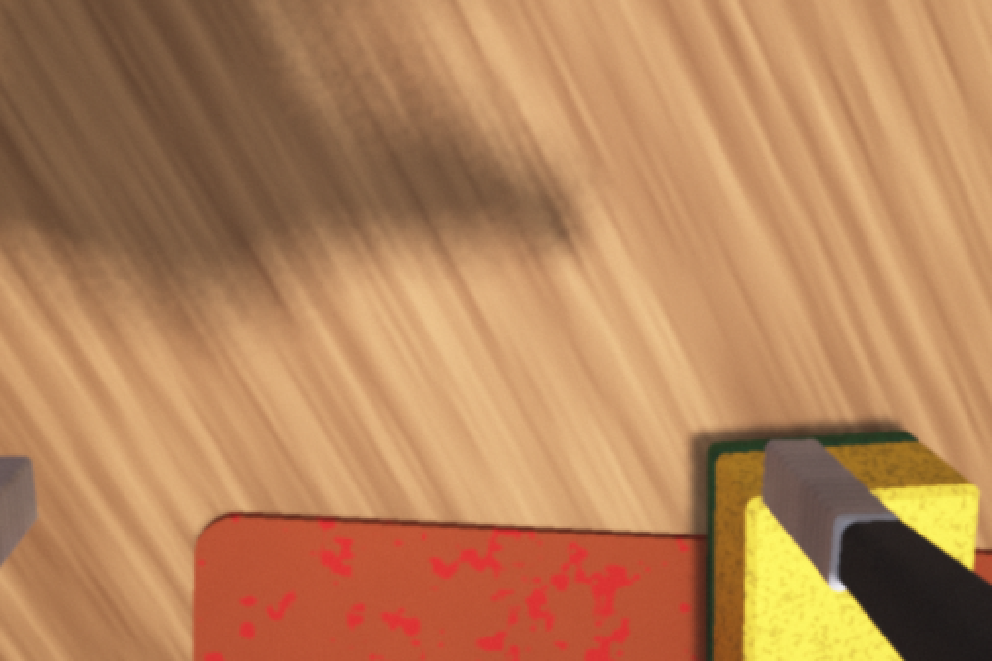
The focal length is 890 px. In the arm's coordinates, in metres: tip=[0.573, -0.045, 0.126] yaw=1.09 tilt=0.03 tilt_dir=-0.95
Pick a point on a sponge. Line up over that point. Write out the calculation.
Sponge: at (802, 630)
Where the gripper would land: (405, 273)
Gap right in the image ≈ 0.098 m
Gap up in the image ≈ -0.083 m
Image right, in the arm's axes = (cos(yaw), sin(yaw)) = (cos(1.09), sin(1.09)) = (0.462, 0.887)
Image up, in the arm's axes = (-sin(yaw), cos(yaw)) = (-0.887, 0.462)
Move = gap right × image right + gap up × image up = 0.098 × (0.462, 0.887) + (-0.083) × (-0.887, 0.462) = (0.119, 0.049) m
New position = tip + move = (0.573, -0.045) + (0.119, 0.049) = (0.692, 0.004) m
Length of the move = √(0.119² + 0.049²) = 0.129 m
Lined up before moving (within 0.02 m)? 0.129 ≥ 0.02, so no
